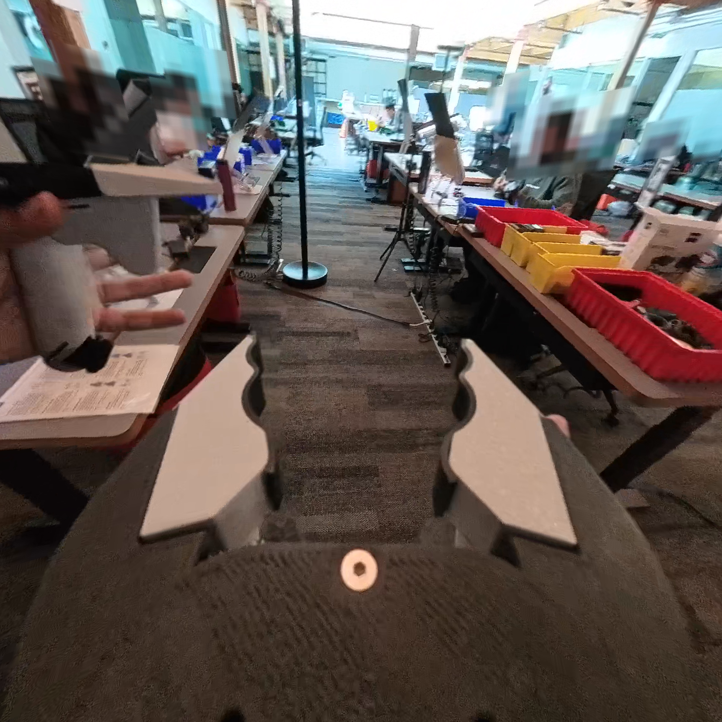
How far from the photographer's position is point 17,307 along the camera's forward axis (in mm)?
188

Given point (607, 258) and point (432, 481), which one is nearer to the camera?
point (607, 258)

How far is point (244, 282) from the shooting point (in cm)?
249.0

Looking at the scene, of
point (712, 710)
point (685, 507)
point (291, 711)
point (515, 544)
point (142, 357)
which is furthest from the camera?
point (685, 507)

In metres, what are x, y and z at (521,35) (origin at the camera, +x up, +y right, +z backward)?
(5.285, 2.601, -4.913)

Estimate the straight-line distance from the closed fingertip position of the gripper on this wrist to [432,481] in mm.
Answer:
1307

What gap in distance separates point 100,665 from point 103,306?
0.856 feet

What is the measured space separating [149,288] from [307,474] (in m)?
1.157

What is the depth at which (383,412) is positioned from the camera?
1.577 metres

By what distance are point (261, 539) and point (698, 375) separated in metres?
1.013

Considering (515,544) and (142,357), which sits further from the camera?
(142,357)

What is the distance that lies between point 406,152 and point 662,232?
2643 mm

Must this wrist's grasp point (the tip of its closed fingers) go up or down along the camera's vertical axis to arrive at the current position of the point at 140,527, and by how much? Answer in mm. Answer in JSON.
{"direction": "down", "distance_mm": 47}

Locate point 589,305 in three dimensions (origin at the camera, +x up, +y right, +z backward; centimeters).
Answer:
(16.3, 67.4, -89.6)

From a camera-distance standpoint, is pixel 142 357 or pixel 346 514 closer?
pixel 142 357

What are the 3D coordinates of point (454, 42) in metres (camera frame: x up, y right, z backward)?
(4.914, 1.447, -4.671)

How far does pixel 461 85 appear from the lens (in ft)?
16.357

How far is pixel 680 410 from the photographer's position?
2.936ft

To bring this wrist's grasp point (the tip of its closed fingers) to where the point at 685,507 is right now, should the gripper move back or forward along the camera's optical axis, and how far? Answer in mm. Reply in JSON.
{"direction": "forward", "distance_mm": 1158}

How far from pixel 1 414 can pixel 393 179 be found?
509.6cm

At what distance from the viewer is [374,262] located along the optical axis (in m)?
3.033

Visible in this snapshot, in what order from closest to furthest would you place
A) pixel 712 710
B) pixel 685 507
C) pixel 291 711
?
pixel 291 711, pixel 712 710, pixel 685 507

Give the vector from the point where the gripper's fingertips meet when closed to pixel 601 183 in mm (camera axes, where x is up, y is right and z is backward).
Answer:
(1092, 1500, -1734)

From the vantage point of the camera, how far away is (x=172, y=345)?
2.570 feet

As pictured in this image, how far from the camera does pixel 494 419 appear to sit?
0.279 feet

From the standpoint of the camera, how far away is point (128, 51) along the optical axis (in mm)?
4790

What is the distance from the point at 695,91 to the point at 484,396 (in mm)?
7611
